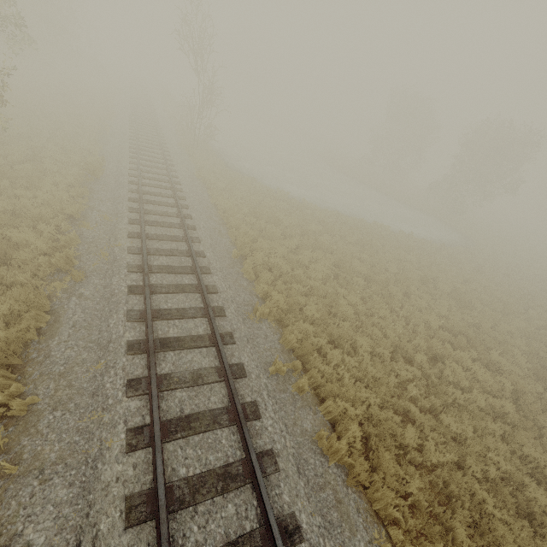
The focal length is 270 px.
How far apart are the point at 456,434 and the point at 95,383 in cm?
937

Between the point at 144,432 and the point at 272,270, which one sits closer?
the point at 144,432

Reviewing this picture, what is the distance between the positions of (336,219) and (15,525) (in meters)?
18.9

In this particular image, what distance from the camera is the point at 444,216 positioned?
3488 cm

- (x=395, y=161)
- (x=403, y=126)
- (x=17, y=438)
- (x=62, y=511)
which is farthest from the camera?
(x=403, y=126)

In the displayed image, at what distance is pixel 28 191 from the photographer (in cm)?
1031

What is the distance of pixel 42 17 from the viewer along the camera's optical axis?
26.1 meters

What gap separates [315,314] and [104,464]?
6761 millimetres

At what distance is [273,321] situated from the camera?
8.76m

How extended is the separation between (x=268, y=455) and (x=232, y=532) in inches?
49.0

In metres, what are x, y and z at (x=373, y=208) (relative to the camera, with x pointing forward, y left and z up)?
(28.28, -10.38, 6.76)

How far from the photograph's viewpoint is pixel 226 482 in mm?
4594

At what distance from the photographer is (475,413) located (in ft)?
26.8

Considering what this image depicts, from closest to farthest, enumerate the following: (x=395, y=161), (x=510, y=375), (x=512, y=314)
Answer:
1. (x=510, y=375)
2. (x=512, y=314)
3. (x=395, y=161)

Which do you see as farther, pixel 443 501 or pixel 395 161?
pixel 395 161

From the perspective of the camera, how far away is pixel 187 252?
9711mm

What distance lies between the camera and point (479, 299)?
615 inches

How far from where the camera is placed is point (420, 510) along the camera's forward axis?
5895 mm

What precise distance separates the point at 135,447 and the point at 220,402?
5.50 feet

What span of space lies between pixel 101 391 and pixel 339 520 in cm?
496

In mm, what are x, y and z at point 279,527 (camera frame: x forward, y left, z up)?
(4320, -88, -4017)

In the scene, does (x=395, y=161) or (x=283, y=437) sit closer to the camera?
(x=283, y=437)
